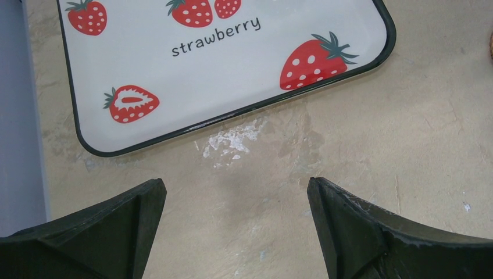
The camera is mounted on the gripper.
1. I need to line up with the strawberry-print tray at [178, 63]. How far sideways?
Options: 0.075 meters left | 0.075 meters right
0.075 meters left
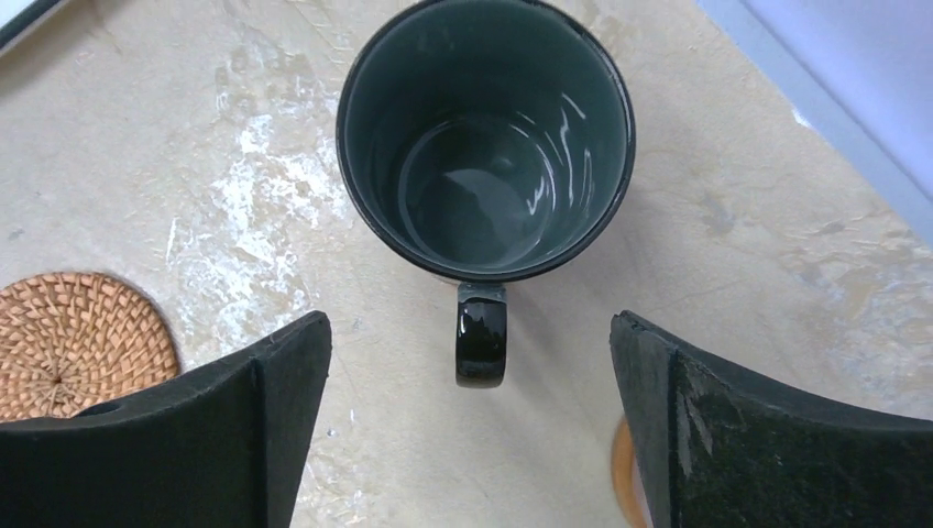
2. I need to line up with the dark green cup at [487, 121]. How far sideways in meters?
0.007 meters right.
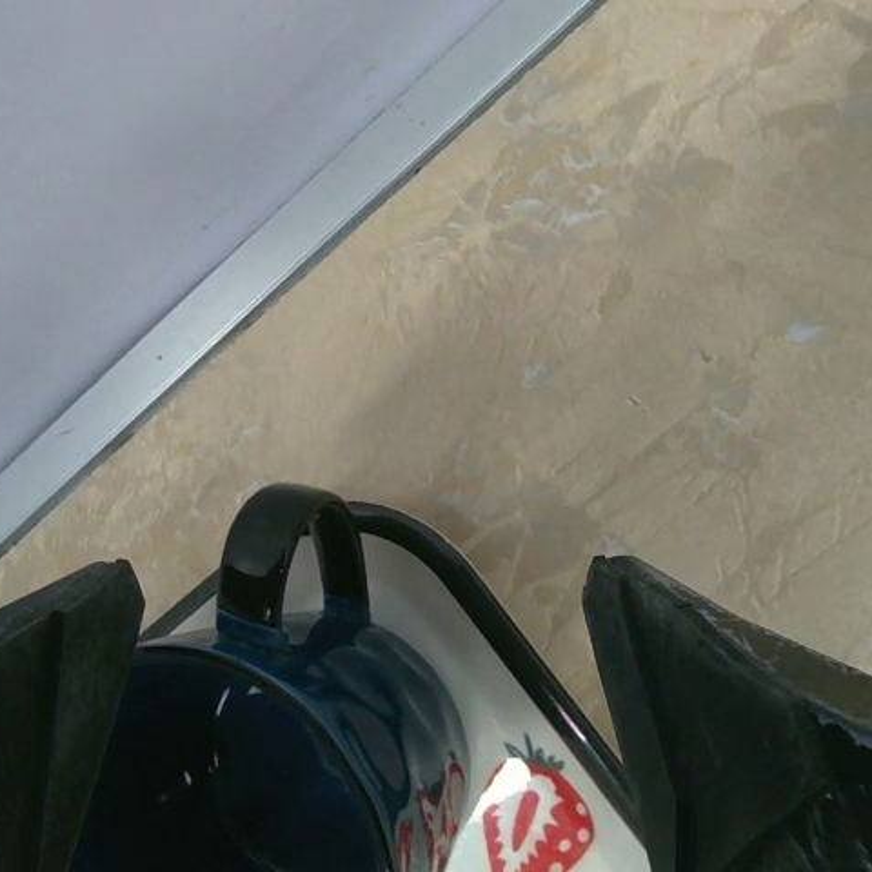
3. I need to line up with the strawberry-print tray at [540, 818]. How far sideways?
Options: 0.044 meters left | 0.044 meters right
0.044 meters right
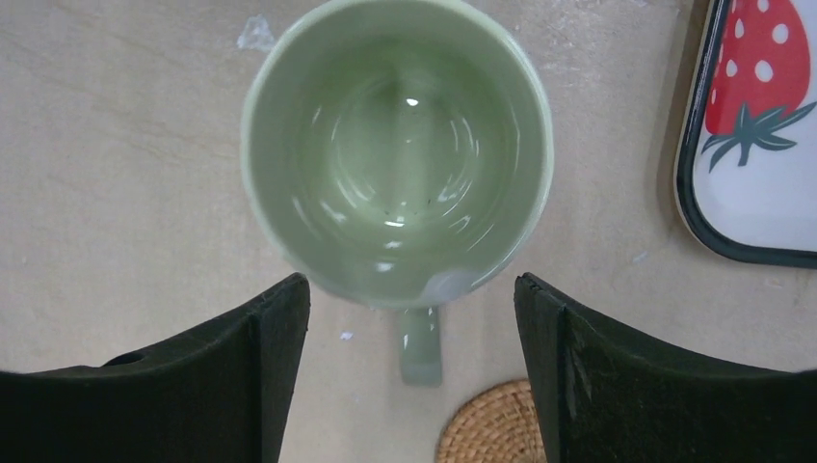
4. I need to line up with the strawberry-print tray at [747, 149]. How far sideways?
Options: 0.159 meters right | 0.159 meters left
0.159 meters right
